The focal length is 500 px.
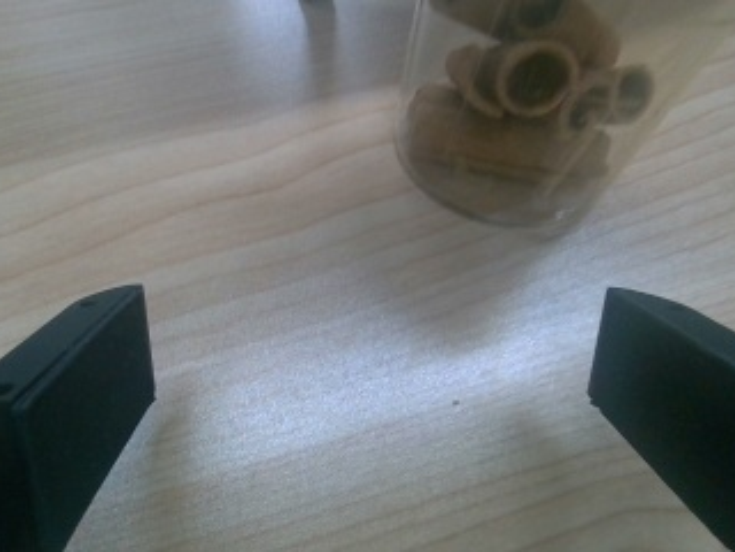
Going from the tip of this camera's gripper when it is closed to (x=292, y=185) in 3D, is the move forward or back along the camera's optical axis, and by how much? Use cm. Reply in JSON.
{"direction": "forward", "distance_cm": 2.5}

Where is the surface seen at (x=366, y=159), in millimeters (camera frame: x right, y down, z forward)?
(-1, -34, 145)

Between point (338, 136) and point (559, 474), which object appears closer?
point (559, 474)

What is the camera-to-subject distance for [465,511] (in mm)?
99

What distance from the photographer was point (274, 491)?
0.317 feet

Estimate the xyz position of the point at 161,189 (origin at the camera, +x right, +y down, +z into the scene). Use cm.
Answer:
(-5.7, -2.4, 13.2)

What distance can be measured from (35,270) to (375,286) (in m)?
0.084

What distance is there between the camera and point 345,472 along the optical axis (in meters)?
0.100

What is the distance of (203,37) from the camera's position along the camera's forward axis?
0.169 meters

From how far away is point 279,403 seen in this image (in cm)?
10.6

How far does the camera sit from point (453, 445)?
4.14 inches

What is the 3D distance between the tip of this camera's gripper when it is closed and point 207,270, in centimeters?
4.2

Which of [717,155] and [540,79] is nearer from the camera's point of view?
[540,79]

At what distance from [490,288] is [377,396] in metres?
0.040

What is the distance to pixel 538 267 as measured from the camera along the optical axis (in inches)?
5.14

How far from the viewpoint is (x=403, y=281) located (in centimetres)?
12.5

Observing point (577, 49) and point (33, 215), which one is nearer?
point (577, 49)

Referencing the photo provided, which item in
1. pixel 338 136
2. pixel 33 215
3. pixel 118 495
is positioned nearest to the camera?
pixel 118 495

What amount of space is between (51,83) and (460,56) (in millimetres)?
130

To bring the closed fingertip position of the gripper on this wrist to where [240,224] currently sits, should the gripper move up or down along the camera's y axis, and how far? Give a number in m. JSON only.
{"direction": "up", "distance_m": 0.020}

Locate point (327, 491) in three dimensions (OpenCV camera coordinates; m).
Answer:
(-0.008, 0.042, 0.098)

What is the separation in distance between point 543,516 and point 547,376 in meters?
0.030

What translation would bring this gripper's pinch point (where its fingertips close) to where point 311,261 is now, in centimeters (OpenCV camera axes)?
(-1.5, -1.0, 1.2)

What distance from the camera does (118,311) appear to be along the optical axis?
76mm

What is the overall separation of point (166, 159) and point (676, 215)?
0.473 feet

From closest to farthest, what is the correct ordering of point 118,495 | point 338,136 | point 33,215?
1. point 118,495
2. point 33,215
3. point 338,136
